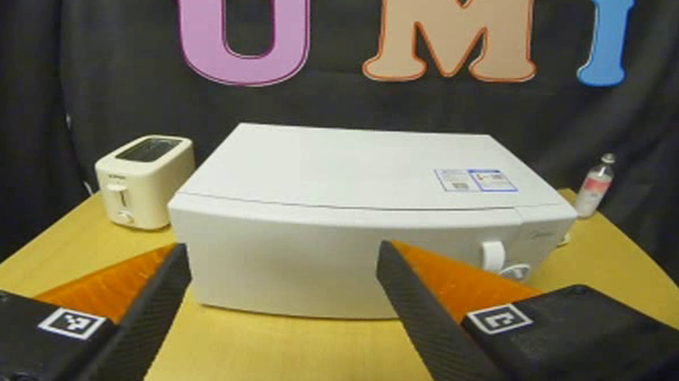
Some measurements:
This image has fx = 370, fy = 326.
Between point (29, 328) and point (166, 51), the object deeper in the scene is point (166, 51).
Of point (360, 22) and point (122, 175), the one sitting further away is point (360, 22).
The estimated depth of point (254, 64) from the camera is 0.641m.
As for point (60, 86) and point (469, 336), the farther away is point (60, 86).
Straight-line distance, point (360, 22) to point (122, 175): 0.502m.
